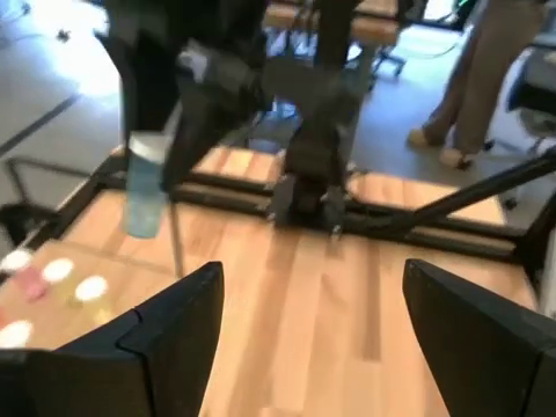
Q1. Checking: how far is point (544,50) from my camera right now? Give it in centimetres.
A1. 181.0 centimetres

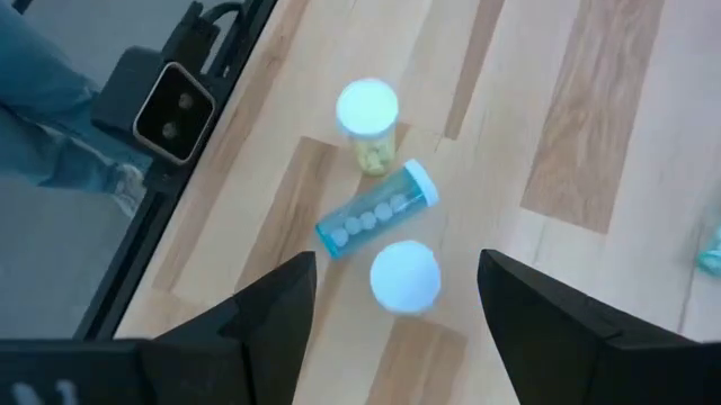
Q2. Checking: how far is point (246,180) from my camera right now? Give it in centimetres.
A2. 21.6 centimetres

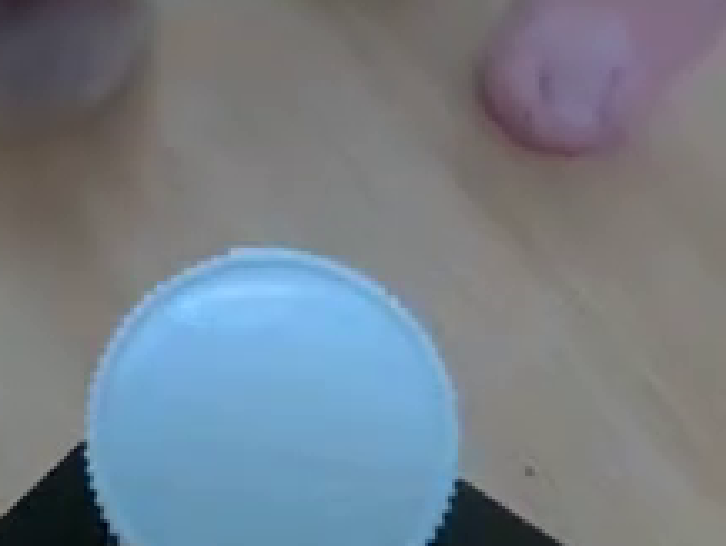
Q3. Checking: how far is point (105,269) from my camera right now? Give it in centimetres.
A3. 14.6 centimetres

